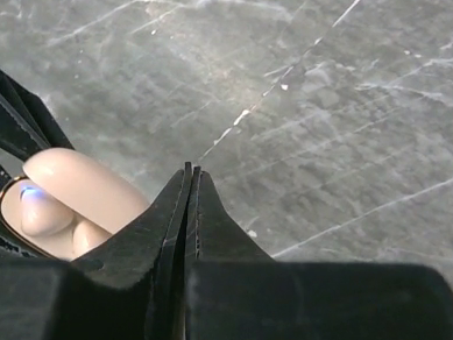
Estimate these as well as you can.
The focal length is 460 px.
Verify: width of the earbud at (x=45, y=214) > 27 millimeters?
[A] No [B] Yes
A

Find the distance between the earbud at (x=45, y=214) and the camera.
[A] 80 millimeters [B] 21 millimeters [C] 41 millimeters [D] 157 millimeters
D

